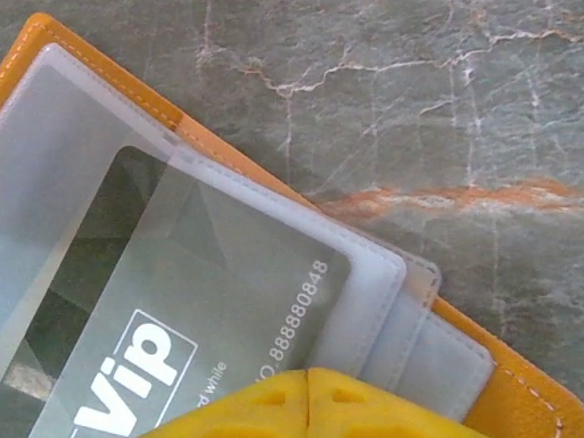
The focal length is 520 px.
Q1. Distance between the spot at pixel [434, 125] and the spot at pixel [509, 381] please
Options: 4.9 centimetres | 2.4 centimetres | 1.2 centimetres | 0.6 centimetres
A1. 4.9 centimetres

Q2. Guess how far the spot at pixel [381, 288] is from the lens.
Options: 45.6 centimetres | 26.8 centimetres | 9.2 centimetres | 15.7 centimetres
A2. 9.2 centimetres

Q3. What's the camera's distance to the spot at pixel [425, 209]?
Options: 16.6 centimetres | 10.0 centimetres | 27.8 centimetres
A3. 10.0 centimetres

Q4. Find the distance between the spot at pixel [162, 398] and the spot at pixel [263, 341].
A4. 2.3 centimetres.

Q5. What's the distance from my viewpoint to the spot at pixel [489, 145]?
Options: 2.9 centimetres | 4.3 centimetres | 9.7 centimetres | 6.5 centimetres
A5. 9.7 centimetres

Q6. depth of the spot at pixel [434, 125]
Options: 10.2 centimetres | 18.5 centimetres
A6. 10.2 centimetres

